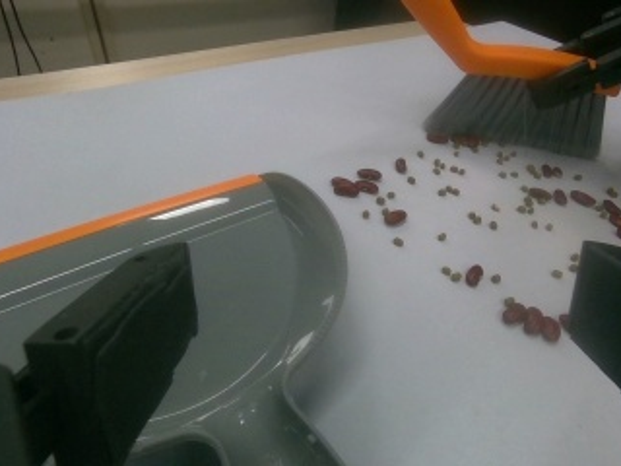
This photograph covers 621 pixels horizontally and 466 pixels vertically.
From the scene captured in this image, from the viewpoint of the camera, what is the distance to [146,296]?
73 millimetres

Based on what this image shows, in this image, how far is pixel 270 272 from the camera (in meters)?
0.218

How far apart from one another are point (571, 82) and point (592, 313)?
25.3 centimetres

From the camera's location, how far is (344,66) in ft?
1.428

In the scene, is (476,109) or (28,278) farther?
(476,109)

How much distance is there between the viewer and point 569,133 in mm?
329

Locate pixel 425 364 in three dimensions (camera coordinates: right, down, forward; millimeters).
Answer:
(52, 59, 185)

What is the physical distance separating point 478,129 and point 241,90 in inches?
8.17

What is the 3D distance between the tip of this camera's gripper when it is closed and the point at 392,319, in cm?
9.8

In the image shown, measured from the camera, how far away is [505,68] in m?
0.289

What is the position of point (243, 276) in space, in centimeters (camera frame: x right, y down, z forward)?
(-3.3, 2.2, 21.5)

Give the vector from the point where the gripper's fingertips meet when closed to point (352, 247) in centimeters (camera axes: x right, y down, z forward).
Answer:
(0.6, 0.1, 12.5)

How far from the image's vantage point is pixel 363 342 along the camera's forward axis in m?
0.192

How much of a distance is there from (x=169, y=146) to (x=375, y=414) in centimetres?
22.7

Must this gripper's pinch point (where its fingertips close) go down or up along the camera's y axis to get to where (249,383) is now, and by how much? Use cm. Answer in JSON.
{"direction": "down", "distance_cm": 5.3}

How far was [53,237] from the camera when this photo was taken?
0.731 ft

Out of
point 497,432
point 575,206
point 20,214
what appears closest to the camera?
point 497,432

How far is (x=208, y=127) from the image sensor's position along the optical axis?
0.326m

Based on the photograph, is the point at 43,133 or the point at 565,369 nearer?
the point at 565,369

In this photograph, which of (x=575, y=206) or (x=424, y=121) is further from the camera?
(x=424, y=121)

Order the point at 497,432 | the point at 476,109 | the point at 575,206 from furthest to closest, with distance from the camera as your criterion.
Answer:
1. the point at 476,109
2. the point at 575,206
3. the point at 497,432

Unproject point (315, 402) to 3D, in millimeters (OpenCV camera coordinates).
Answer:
(2, 69, 170)

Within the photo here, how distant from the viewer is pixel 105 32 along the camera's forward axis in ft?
4.270

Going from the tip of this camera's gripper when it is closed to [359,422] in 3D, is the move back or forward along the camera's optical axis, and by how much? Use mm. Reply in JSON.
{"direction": "forward", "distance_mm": 52}

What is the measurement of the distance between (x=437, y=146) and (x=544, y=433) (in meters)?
0.221

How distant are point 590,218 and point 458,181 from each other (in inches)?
3.56

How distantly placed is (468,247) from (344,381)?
116mm
